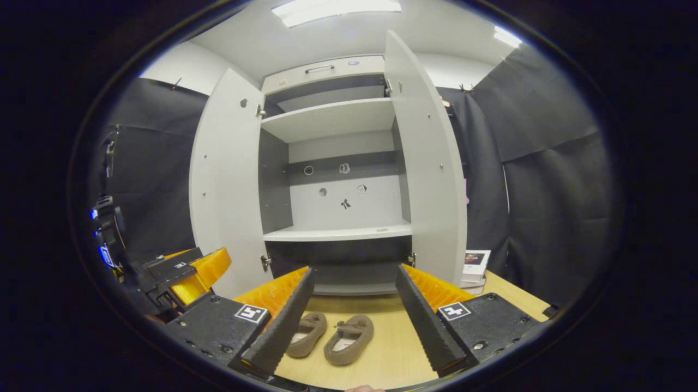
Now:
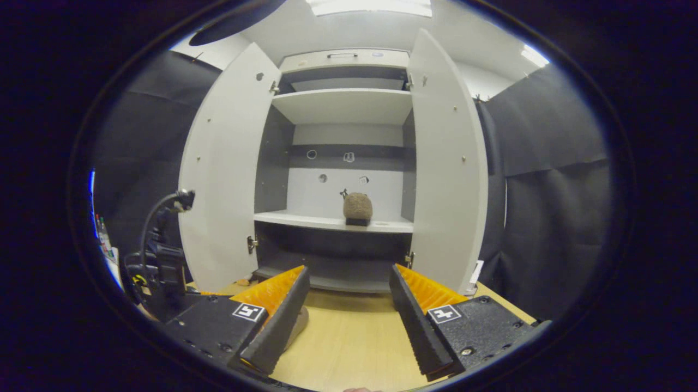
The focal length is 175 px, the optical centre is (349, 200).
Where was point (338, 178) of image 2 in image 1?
[337, 190]
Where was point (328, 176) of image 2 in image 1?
[327, 189]
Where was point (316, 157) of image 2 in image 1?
[313, 172]
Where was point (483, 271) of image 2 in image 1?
[492, 260]
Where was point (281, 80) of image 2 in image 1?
[265, 102]
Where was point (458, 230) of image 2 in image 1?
[446, 230]
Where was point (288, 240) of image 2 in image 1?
[299, 253]
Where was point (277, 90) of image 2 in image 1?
[263, 113]
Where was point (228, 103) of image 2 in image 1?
[220, 135]
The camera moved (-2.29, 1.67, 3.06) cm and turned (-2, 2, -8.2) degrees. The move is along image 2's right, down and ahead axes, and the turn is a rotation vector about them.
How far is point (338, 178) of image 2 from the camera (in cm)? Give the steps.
In image 1: (337, 190)
Lens distortion: small
Without the rotation = (337, 190) rotated by (2, -2, 8.2) degrees = (333, 182)
Shift in x = 333 − 338 = -5 px, too small to triangulate
Depth by eye ≈ 71.2 cm
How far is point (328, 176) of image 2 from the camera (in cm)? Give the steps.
In image 1: (327, 189)
Lens distortion: small
Without the rotation = (327, 189) rotated by (2, -2, 8.2) degrees = (323, 179)
Shift in x = 323 − 328 = -5 px, too small to triangulate
Depth by eye ≈ 71.7 cm
